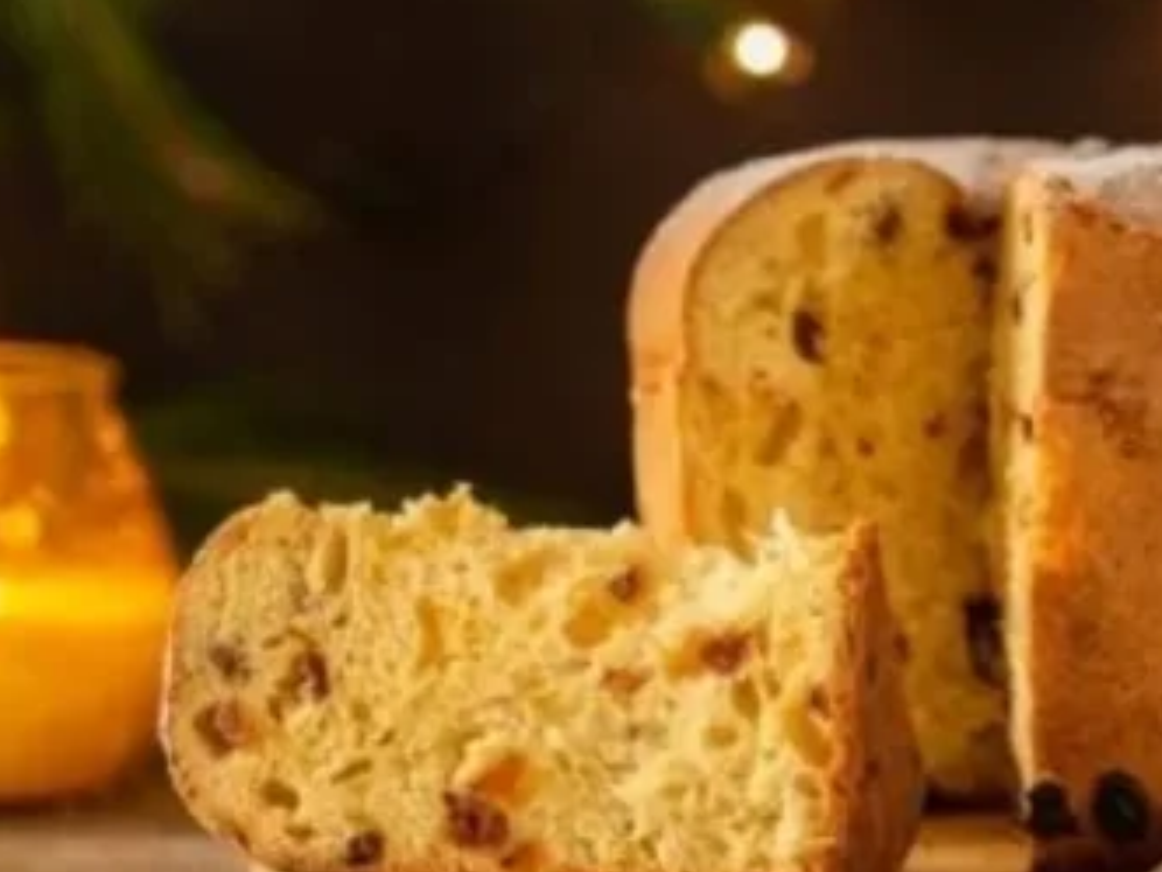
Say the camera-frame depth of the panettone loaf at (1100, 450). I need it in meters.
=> Around 1.03 m
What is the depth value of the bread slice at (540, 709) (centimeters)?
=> Around 100 cm
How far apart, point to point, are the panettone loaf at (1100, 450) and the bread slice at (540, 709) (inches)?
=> Around 5 in
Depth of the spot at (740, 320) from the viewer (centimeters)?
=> Around 111 cm
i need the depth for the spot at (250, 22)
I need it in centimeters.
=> Around 132 cm
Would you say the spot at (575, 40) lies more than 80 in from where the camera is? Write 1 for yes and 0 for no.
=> 0
